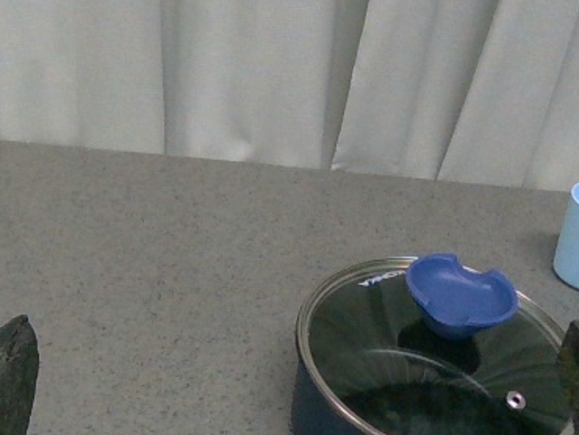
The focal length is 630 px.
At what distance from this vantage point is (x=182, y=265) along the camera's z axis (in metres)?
0.562

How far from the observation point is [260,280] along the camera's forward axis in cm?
55.6

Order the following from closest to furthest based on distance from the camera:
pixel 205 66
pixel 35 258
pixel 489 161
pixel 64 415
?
pixel 64 415
pixel 35 258
pixel 205 66
pixel 489 161

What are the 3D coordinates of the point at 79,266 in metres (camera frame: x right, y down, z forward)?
(-0.188, 0.044, 0.543)

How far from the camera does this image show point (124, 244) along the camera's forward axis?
57.8cm

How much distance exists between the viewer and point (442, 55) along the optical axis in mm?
682

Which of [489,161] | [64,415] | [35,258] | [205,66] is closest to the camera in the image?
[64,415]

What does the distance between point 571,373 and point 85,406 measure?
0.378 meters

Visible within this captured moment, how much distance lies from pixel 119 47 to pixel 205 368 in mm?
378

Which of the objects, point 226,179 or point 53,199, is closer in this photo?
point 53,199

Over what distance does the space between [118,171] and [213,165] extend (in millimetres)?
110

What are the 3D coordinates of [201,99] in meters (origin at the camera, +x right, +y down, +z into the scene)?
(-0.101, -0.135, 0.708)

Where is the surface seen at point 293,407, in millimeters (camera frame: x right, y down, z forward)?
(2, 125, 411)

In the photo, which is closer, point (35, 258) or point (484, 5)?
point (35, 258)

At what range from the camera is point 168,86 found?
70.3cm

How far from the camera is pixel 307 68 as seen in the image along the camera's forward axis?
670mm

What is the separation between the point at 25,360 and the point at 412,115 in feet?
2.177

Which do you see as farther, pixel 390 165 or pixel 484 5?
pixel 390 165

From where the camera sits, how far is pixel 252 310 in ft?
1.709

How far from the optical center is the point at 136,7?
63.7cm

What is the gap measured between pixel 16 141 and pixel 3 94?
0.058 m

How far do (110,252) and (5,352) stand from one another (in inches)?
19.68

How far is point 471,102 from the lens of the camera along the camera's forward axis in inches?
27.14
